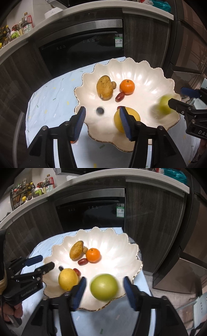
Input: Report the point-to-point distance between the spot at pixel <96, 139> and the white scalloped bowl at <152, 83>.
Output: From the spot at pixel <96, 139> to the white scalloped bowl at <152, 83> it is 242 millimeters.
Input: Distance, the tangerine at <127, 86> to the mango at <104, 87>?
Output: The tangerine at <127, 86> and the mango at <104, 87> are 66 millimeters apart.
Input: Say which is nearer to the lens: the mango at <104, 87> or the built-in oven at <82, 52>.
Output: Weighing the mango at <104, 87> against the built-in oven at <82, 52> for camera distance, the nearer is the mango.
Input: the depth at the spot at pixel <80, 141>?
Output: Looking through the camera, the spot at pixel <80, 141> is about 164 millimeters away.
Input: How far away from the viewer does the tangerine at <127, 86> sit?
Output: The tangerine at <127, 86> sits 221 millimeters from the camera.
